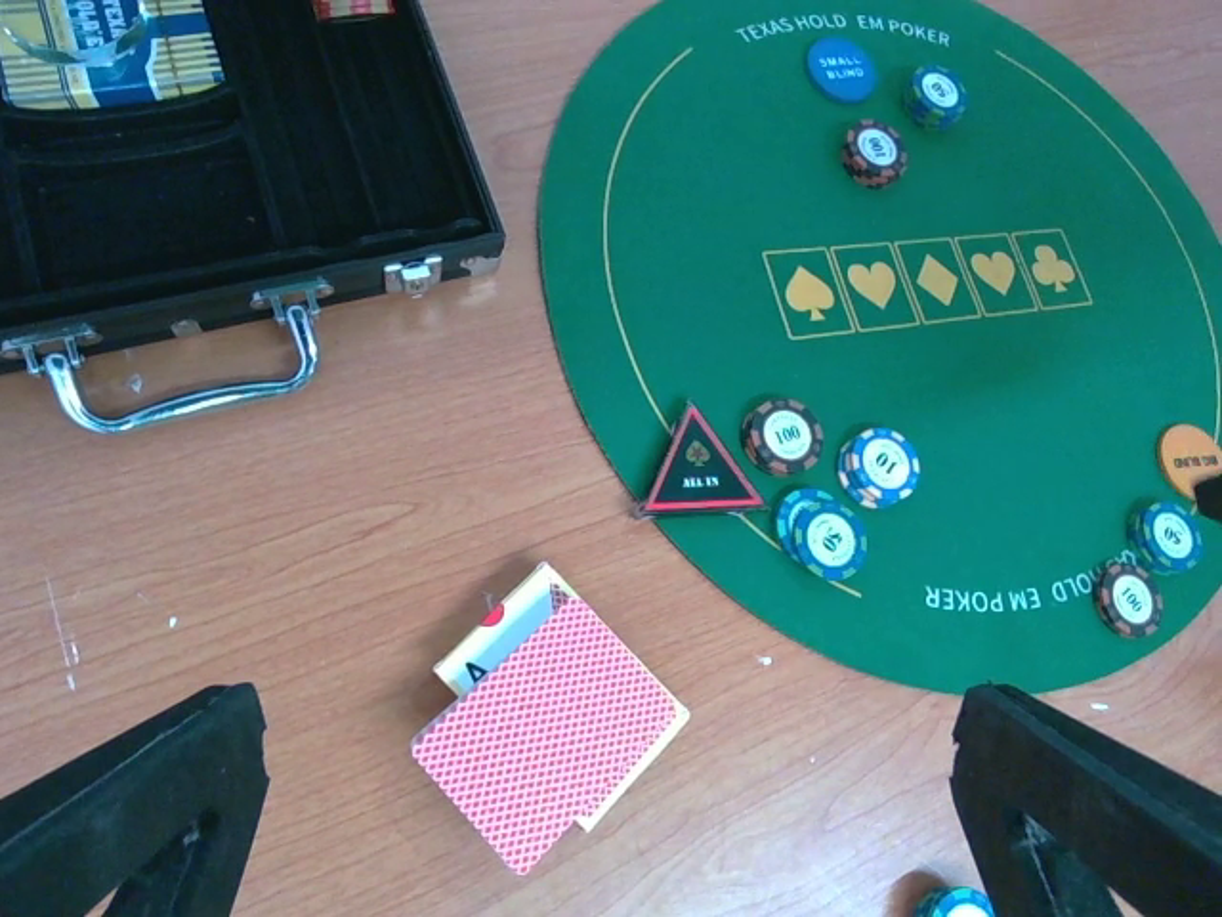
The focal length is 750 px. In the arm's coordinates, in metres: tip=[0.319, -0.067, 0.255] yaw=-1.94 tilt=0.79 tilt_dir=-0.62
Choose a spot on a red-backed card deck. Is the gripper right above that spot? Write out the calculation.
Red-backed card deck: pixel (531, 753)
Going straight down, the gripper lands at: (478, 717)
Error right in the picture ~ 0.021 m
Error up in the picture ~ -0.013 m
Picture right, in the arm's axes = (cos(yaw), sin(yaw)) = (cos(-1.94), sin(-1.94)) = (-0.361, -0.933)
Picture up, in the arm's axes = (-sin(yaw), cos(yaw)) = (0.933, -0.361)
Move = error right * picture right + error up * picture up = 0.021 * (-0.361, -0.933) + (-0.013) * (0.933, -0.361) = (-0.020, -0.015) m
Target = tip + move = (0.319, -0.067) + (-0.020, -0.015) = (0.299, -0.082) m
Distance to move = sqrt((-0.020)**2 + (-0.015)**2) = 0.025 m
Lined up (within 0.02 m)? 0.025 >= 0.02, so no
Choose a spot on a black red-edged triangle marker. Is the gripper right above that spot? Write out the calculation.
Black red-edged triangle marker: pixel (701, 478)
Going straight down, the gripper lands at: (478, 717)
Error right in the picture ~ 0.103 m
Error up in the picture ~ 0.111 m
Picture right, in the arm's axes = (cos(yaw), sin(yaw)) = (cos(-1.94), sin(-1.94)) = (-0.361, -0.933)
Picture up, in the arm's axes = (-sin(yaw), cos(yaw)) = (0.933, -0.361)
Move = error right * picture right + error up * picture up = 0.103 * (-0.361, -0.933) + 0.111 * (0.933, -0.361) = (0.066, -0.136) m
Target = tip + move = (0.319, -0.067) + (0.066, -0.136) = (0.385, -0.203) m
Distance to move = sqrt(0.066**2 + (-0.136)**2) = 0.151 m
Lined up (within 0.02 m)? 0.151 >= 0.02, so no
